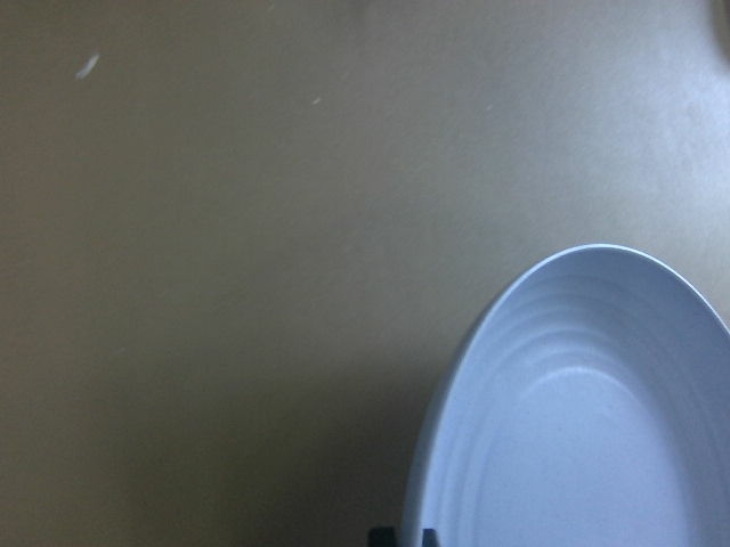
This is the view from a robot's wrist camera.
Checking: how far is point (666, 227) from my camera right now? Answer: approximately 305 mm
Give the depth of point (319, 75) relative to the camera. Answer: approximately 220 mm
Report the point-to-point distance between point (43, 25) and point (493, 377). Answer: approximately 196 mm
